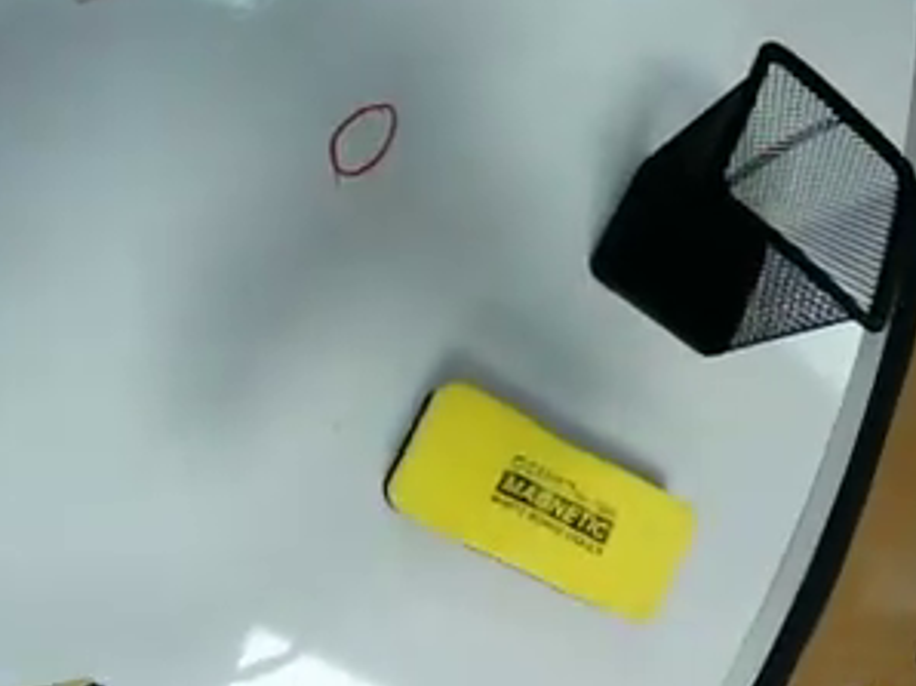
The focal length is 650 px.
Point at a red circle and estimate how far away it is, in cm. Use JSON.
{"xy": [379, 109], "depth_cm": 24.4}
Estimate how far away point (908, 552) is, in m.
1.277
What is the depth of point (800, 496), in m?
0.279
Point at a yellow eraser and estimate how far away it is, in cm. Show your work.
Position in the image: (496, 481)
Edges: (511, 564), (573, 448)
Apparent span = √((573 - 511)² + (564 - 448)²) = 132 px
Actual span ≈ 4.6 cm
Distance from the camera = focal length × actual span / apparent span = 650 × 4.6 / 132 = 22.7 cm
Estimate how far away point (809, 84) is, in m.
0.180
